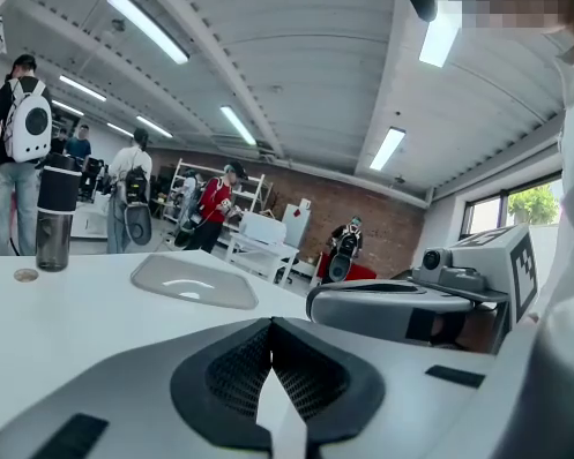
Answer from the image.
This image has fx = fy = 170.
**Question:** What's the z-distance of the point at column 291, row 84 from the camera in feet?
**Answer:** Around 6.8 feet

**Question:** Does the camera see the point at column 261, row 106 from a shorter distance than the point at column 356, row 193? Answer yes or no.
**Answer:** Yes

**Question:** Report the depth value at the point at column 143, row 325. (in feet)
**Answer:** Around 0.8 feet

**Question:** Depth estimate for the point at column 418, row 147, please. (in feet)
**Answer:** Around 7.7 feet

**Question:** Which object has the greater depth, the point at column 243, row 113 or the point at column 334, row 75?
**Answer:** The point at column 243, row 113

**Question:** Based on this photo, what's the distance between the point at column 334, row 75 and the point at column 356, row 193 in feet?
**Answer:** Around 9.3 feet

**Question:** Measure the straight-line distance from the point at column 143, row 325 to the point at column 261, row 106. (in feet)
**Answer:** Around 11.4 feet

